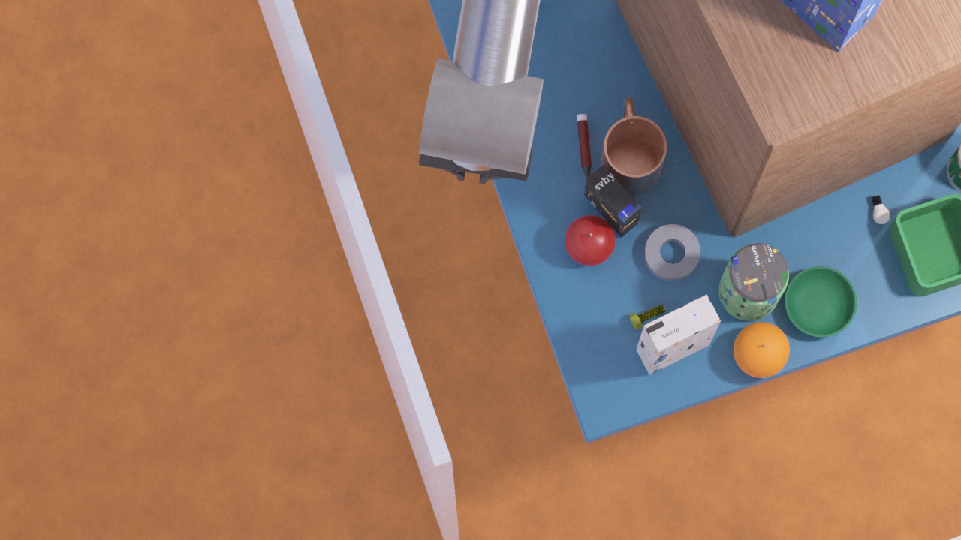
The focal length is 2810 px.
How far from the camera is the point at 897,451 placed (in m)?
4.14

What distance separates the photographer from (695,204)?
3.54 meters

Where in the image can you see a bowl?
(820, 301)

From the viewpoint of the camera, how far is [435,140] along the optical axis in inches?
119.15

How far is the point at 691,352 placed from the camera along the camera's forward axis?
348.6 cm

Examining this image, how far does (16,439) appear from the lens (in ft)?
13.60

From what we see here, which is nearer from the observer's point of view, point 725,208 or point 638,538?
point 725,208

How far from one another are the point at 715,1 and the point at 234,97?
1.32 metres

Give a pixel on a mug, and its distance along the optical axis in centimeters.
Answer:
[634,151], 354.5 centimeters

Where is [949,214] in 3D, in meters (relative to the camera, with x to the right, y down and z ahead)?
(0.589, -0.070, 3.530)

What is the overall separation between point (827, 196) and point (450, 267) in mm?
817

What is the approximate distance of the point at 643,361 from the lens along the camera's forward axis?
3.49m

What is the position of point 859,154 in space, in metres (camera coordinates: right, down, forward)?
(0.452, -0.137, 3.351)

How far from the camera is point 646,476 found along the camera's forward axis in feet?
13.56

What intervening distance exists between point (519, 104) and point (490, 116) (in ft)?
0.11

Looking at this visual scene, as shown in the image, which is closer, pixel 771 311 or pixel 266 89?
pixel 771 311

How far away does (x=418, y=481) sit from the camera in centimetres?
413.1

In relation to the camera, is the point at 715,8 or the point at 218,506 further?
the point at 218,506

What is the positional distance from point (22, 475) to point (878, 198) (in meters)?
1.38
